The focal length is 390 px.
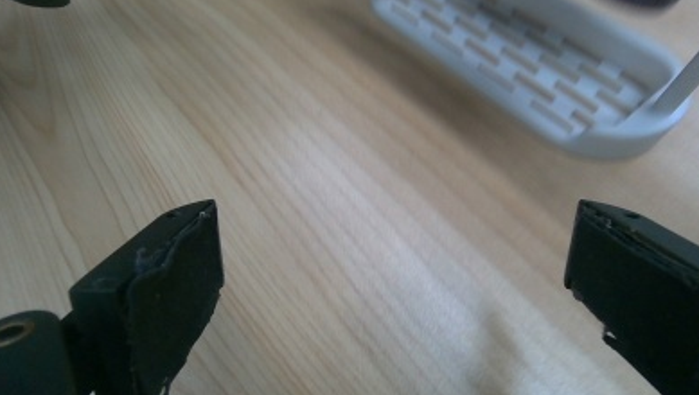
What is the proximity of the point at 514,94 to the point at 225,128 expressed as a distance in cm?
13.4

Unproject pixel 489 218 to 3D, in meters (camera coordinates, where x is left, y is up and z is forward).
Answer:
(-0.055, -0.008, 0.151)

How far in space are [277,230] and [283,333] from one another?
0.129ft

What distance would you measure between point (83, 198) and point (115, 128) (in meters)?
0.04

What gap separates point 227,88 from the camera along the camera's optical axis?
0.20 metres

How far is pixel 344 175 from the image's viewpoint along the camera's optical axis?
16.6cm

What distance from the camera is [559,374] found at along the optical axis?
4.86 inches

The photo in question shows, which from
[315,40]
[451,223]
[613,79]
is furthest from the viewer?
[315,40]

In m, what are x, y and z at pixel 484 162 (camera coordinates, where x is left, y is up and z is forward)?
(-0.057, 0.015, 0.163)

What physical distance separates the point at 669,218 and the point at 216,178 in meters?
0.18

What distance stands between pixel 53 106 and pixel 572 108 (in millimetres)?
252

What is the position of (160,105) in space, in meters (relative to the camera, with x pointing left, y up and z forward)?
(0.094, 0.046, 0.195)

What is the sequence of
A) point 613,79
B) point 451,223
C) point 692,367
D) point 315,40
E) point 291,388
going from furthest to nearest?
1. point 315,40
2. point 613,79
3. point 451,223
4. point 291,388
5. point 692,367

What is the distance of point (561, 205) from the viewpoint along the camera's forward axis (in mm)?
151

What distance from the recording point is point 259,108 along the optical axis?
0.19 m

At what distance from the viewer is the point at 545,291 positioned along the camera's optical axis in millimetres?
136

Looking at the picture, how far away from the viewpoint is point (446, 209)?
0.15 m

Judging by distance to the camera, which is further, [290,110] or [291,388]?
[290,110]

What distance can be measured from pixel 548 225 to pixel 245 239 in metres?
0.12

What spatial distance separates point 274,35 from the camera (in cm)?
21.3

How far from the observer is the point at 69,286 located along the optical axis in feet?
0.50

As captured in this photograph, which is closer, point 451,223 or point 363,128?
point 451,223

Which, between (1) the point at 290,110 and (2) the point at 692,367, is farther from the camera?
(1) the point at 290,110
